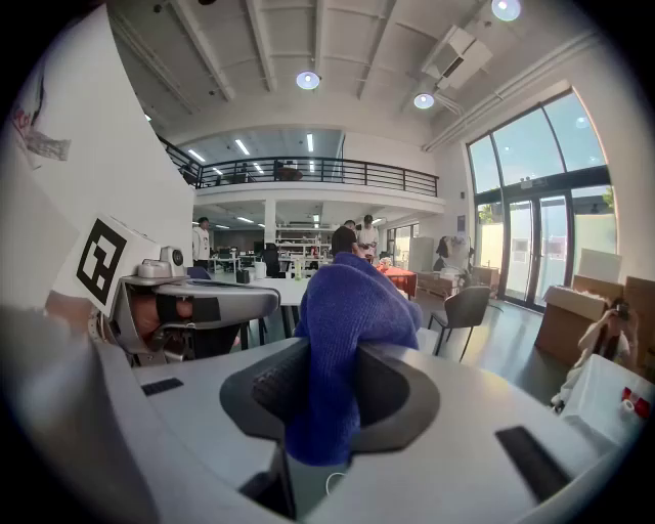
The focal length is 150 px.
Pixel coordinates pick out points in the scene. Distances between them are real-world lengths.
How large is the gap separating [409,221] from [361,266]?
282.17 inches

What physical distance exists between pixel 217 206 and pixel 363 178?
5019 mm

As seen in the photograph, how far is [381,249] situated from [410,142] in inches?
197.85

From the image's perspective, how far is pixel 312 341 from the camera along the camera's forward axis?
0.309 ft

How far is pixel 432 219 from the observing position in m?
5.011

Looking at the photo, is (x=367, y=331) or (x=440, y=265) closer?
(x=367, y=331)

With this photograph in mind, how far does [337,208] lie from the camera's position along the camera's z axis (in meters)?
4.933

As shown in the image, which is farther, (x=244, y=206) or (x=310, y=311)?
(x=244, y=206)

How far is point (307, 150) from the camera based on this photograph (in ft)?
19.476

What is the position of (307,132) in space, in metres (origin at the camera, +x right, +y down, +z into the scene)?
(-0.910, -4.837, 4.704)

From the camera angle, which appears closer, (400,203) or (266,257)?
(266,257)

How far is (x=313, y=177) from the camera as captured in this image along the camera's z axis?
14.029ft

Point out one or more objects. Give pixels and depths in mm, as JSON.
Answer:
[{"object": "blue cloth", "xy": [343, 307], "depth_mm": 97}]

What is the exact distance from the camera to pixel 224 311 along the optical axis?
0.336ft

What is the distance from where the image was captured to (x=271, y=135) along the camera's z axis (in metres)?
4.744

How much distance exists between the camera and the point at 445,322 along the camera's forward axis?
3.885 feet

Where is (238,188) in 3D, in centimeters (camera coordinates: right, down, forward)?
(-258.5, -204.2, 366.3)

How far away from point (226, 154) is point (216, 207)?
3268 mm
